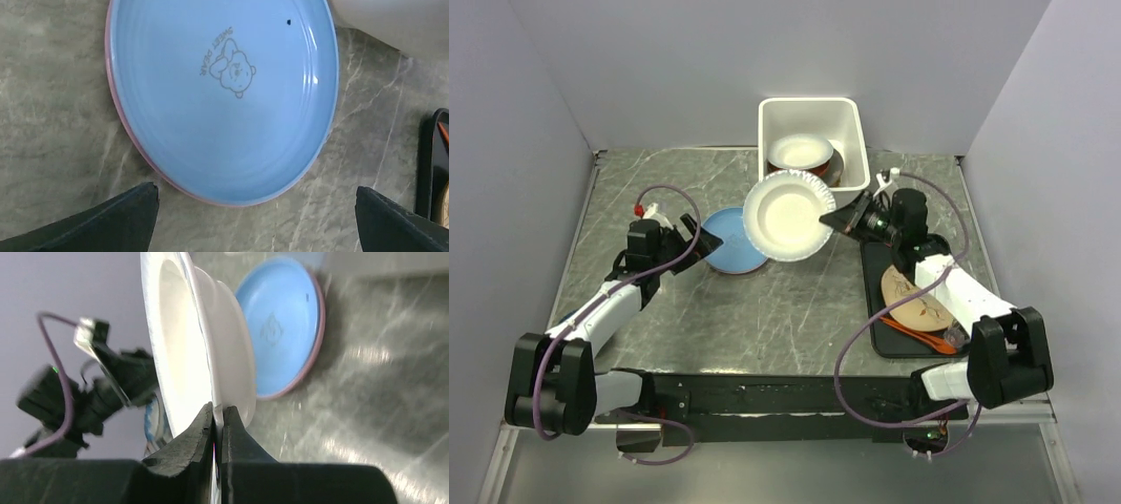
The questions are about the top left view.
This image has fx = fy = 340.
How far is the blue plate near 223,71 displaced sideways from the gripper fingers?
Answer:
3.0 cm to the left
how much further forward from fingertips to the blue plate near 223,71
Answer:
12.3 cm
